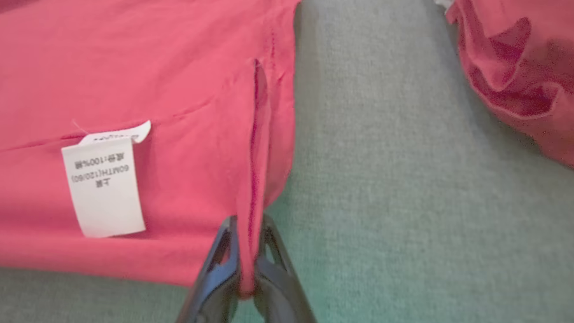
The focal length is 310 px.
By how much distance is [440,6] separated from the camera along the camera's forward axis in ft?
0.792

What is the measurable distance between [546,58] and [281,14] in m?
0.133

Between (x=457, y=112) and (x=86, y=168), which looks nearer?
(x=86, y=168)

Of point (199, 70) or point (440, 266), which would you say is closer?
point (440, 266)

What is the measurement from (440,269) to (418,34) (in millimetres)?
152

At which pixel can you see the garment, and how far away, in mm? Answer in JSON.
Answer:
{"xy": [25, 72], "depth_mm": 180}

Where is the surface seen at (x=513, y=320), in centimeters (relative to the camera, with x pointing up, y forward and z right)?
(-6.3, 12.7, 8.9)

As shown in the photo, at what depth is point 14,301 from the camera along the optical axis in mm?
114

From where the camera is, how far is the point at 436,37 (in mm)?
220

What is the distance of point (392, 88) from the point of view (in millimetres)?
189

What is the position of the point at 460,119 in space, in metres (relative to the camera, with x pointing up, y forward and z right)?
(0.021, 0.180, 0.090)

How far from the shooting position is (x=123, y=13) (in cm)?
21.4

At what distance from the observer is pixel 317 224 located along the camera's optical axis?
0.142 meters

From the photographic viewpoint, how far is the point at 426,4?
24.1 centimetres

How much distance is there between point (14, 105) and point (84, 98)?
0.043 metres

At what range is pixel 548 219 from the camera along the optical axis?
0.152 m

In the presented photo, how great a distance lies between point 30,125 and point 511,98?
24.5 centimetres

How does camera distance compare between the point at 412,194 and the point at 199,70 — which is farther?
the point at 199,70
